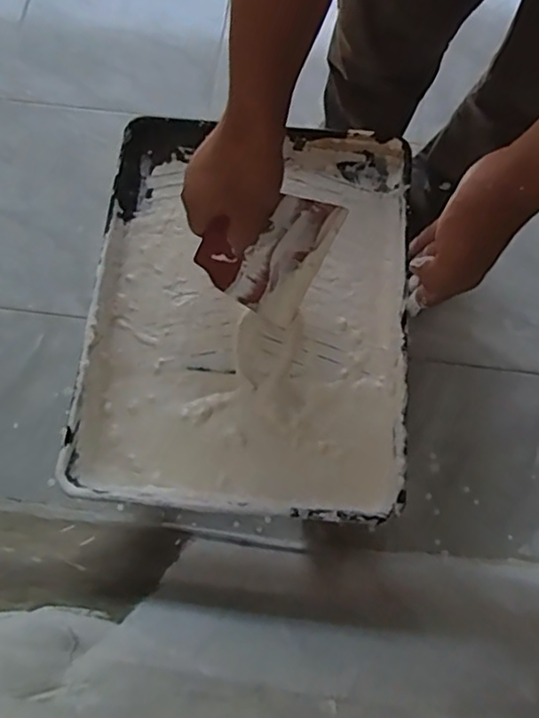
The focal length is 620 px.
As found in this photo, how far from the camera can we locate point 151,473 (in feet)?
1.834

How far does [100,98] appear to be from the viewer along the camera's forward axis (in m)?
1.094

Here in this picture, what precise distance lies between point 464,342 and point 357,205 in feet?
1.774

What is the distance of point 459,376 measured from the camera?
1.041 metres

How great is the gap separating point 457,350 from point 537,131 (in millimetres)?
696

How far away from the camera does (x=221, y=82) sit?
1094 mm

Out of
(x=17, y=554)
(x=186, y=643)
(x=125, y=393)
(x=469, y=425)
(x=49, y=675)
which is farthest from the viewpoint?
(x=469, y=425)

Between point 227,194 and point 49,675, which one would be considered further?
point 227,194

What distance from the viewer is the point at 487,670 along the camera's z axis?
44.3 cm

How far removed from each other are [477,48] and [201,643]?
3.497 feet

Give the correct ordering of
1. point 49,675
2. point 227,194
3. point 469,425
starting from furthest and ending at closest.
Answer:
point 469,425 → point 227,194 → point 49,675

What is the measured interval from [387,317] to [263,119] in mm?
227

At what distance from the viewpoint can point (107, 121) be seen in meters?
1.090

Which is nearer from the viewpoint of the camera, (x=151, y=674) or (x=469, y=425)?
(x=151, y=674)

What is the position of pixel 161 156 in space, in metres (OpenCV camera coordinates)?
(-0.107, -0.200, 0.590)

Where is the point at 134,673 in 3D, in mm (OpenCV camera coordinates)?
(-73, 168, 353)

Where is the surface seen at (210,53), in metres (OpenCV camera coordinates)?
(-0.112, -0.586, 1.127)

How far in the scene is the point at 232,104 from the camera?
0.430m

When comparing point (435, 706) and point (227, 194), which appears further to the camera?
point (227, 194)

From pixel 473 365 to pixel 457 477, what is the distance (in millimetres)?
186

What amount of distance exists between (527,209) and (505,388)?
678mm

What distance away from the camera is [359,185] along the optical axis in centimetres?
58.6

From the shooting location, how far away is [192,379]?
57.3 centimetres
